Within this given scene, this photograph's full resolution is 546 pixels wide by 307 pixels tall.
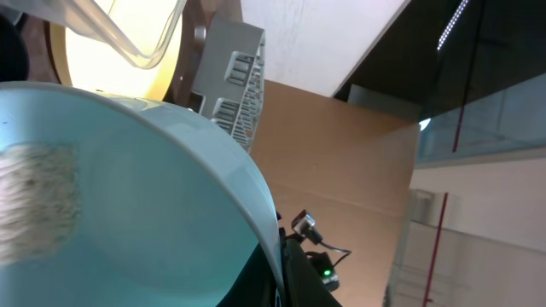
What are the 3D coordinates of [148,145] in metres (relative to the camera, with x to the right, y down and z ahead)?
(-0.049, -0.003, 0.108)

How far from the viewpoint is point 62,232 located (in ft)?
0.374

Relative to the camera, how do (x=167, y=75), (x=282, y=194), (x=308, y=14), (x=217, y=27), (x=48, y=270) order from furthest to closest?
(x=282, y=194), (x=308, y=14), (x=217, y=27), (x=167, y=75), (x=48, y=270)

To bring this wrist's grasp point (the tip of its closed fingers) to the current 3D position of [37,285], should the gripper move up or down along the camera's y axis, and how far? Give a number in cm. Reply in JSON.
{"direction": "down", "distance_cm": 1.8}

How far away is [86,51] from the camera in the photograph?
22.9 cm

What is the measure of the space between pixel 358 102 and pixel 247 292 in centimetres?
118.7

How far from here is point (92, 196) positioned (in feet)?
0.385

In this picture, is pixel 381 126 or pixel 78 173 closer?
pixel 78 173

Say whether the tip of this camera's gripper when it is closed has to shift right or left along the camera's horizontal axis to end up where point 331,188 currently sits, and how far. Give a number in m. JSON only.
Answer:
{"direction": "right", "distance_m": 0.229}

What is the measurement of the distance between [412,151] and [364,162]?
212 mm

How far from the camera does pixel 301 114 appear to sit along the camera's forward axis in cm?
114.6

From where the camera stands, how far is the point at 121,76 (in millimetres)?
286

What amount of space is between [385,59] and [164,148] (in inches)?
35.25

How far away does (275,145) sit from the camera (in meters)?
1.130

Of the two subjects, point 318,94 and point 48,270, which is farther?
point 318,94

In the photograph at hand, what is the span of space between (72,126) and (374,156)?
1.156 m

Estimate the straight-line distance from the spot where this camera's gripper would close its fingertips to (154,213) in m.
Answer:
0.062

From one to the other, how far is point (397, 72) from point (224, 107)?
697 millimetres

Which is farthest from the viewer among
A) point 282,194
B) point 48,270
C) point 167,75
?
point 282,194

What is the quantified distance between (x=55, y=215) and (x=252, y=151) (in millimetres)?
1015

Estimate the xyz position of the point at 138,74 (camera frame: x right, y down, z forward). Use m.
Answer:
(-0.156, -0.091, 0.314)

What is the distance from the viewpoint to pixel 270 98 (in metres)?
1.148

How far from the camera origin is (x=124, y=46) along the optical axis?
0.399ft

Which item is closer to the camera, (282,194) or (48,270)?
(48,270)

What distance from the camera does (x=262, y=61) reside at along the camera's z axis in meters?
0.691

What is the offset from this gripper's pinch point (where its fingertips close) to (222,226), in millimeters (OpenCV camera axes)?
(-24, 0, 35)

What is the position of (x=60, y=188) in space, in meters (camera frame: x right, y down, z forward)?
(-0.085, 0.014, 0.108)
